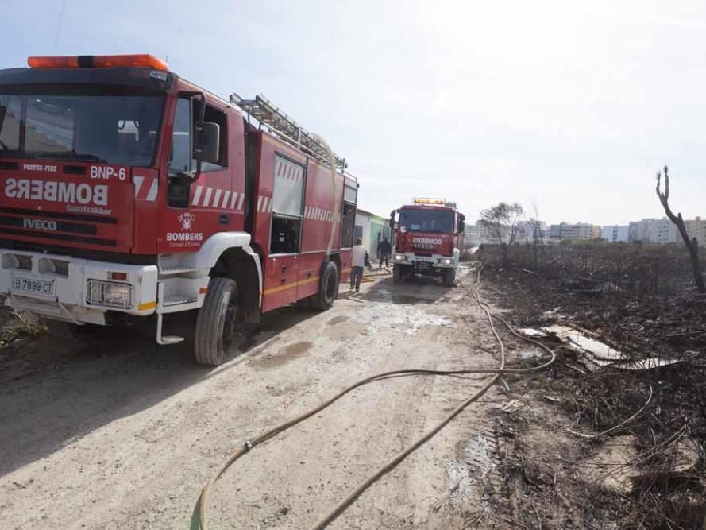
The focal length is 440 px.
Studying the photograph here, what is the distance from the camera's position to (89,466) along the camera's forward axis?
309 centimetres

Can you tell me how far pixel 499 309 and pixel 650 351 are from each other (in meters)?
4.88

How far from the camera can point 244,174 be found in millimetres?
5583

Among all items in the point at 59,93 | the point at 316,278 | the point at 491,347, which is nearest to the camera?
the point at 59,93

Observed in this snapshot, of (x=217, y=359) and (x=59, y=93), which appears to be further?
(x=217, y=359)

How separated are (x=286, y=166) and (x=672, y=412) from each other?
5.65 metres

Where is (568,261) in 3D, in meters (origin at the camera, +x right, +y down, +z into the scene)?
(9.24, -0.14, 18.94)

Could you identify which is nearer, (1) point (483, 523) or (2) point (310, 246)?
(1) point (483, 523)

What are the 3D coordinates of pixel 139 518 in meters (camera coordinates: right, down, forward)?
(-1.26, 1.49, 2.60)

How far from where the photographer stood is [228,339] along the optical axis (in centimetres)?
546

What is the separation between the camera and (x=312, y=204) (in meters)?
8.06

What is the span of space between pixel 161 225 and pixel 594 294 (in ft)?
38.1

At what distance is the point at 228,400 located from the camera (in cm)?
438

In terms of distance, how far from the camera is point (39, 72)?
428 cm

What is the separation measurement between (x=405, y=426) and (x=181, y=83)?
12.7ft

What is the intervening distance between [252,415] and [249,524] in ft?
4.85

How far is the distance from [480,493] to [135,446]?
258cm

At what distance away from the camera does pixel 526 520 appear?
2.76m

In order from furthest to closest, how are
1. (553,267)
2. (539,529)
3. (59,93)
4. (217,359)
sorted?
(553,267)
(217,359)
(59,93)
(539,529)

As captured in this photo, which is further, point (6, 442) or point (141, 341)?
point (141, 341)

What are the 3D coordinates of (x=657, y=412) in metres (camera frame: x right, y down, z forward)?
(2.92, 1.41, 4.23)

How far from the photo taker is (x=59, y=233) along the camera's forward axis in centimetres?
410

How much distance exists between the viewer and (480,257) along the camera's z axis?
33.9 m
